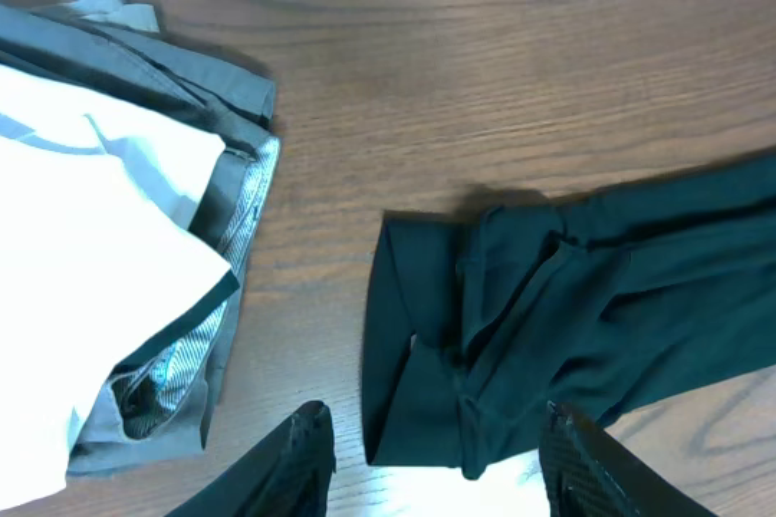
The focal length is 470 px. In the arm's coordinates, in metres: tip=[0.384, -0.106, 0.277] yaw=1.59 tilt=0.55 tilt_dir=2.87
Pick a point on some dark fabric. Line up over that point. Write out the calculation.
Dark fabric: pixel (601, 302)
Going straight down, the gripper lands at: (375, 322)
Offset right in the picture ~ 0.171 m
Offset up in the picture ~ 0.019 m
Picture right, in the arm's axes = (cos(yaw), sin(yaw)) = (cos(1.59), sin(1.59)) = (-0.019, 1.000)
Picture up, in the arm's axes = (-sin(yaw), cos(yaw)) = (-1.000, -0.019)
Move = offset right * picture right + offset up * picture up = 0.171 * (-0.019, 1.000) + 0.019 * (-1.000, -0.019) = (-0.022, 0.171) m
New position = tip + move = (0.384, -0.106) + (-0.022, 0.171) = (0.362, 0.065) m
Distance to move = sqrt((-0.022)**2 + 0.171**2) = 0.172 m
Lined up already (within 0.02 m)? 0.172 >= 0.02, so no
